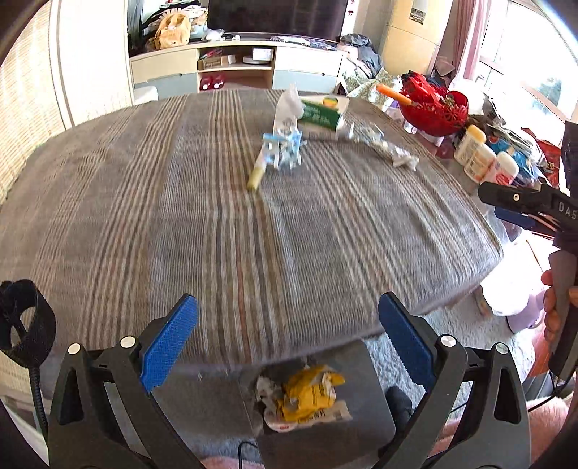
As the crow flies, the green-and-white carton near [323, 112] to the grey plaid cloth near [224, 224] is 214mm.
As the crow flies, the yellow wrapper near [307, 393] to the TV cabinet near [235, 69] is 1639mm.
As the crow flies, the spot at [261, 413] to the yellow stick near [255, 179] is 398mm.
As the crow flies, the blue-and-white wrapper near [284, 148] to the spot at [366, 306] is 169mm.
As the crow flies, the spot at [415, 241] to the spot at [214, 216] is 211mm.
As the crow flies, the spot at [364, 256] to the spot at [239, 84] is 1652mm.
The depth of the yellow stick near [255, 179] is 230mm.
